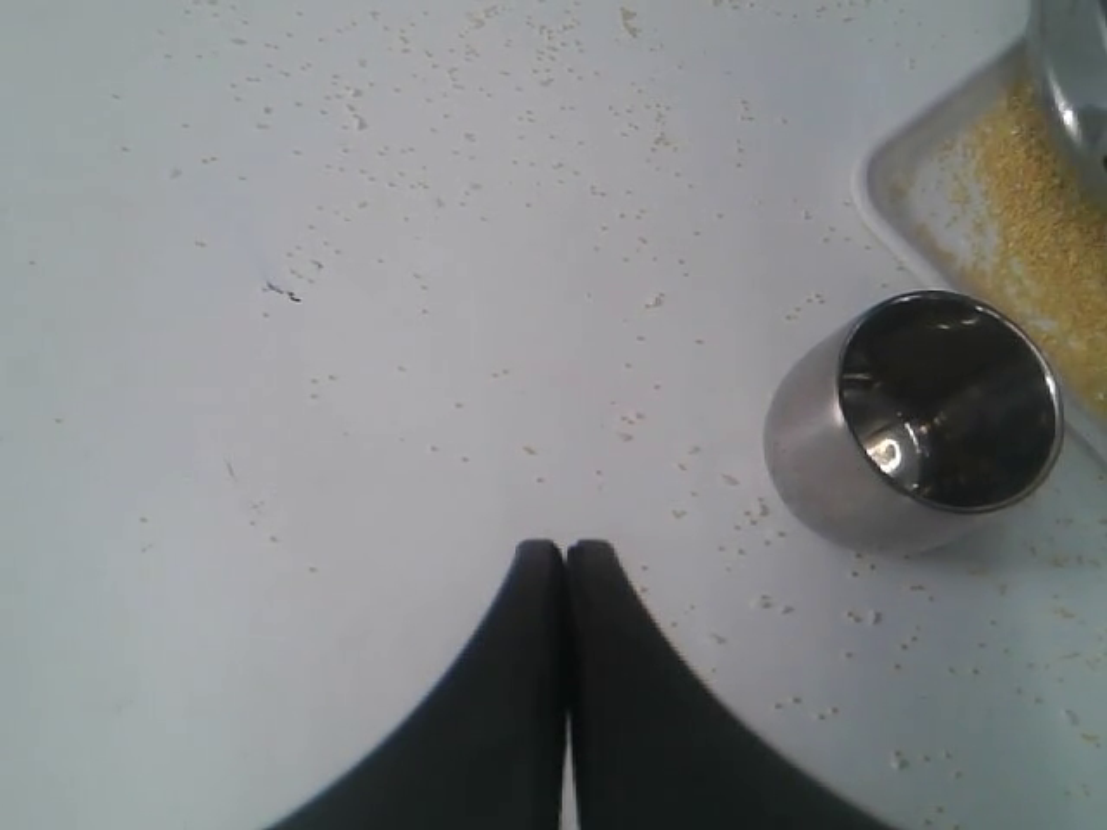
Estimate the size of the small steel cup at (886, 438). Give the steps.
Real size ≈ 9.3 cm
Opposite edges: (784, 497), (1039, 351)
Size in pixels = √((1039 - 784)² + (497 - 351)²) = 294 px
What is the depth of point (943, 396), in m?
0.30
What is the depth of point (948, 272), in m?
0.36
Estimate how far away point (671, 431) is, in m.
0.33
